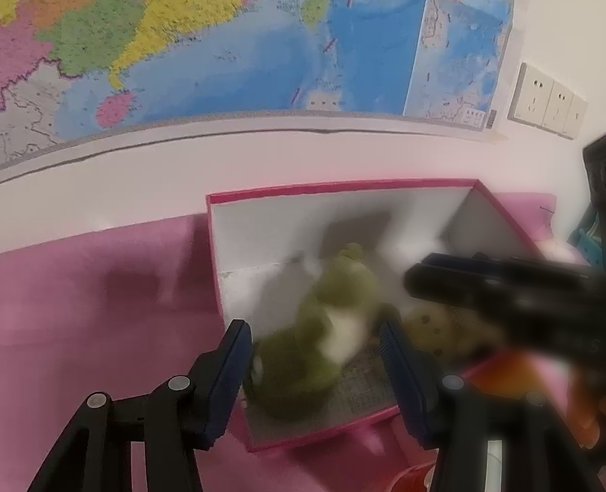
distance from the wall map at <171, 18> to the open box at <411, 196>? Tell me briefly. Around 270mm, point to point.
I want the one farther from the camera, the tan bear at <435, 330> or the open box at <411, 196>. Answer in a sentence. That would be the open box.
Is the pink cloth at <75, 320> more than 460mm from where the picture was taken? No.
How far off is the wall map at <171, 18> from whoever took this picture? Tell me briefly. About 161mm from the camera.
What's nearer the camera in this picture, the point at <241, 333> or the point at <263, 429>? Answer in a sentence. That's the point at <241, 333>.
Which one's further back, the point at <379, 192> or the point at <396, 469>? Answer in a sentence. I think the point at <379, 192>.
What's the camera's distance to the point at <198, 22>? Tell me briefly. 170mm from the camera.
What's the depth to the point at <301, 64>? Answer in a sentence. It's 217mm away.
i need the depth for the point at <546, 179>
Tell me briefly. Close to 405mm.
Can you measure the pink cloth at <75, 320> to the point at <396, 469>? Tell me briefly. Roughly 325mm in a straight line.
